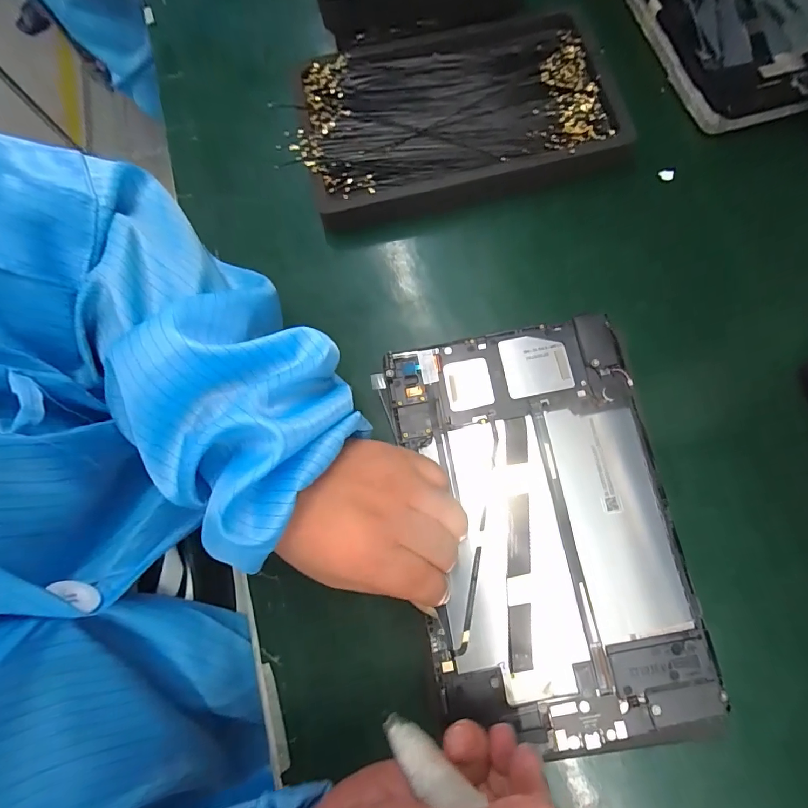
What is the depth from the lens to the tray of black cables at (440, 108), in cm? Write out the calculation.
Opposite edges: (289, 151), (611, 75)
True span across the line of sight: about 26.7 cm
Span in pixels = sqrt((611 - 289)^2 + (151 - 75)^2) = 331 px
Focal length: about 430 px
Depth = focal length * true span / span in pixels = 430 * 26.7 / 331 = 34.7 cm
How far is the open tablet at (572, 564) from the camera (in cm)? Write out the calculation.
Opposite edges: (506, 332), (594, 753)
True span across the line of sight: about 25.4 cm
Span in pixels = sqrt((594 - 506)^2 + (753 - 332)^2) = 430 px
Depth = focal length * true span / span in pixels = 430 * 25.4 / 430 = 25.4 cm
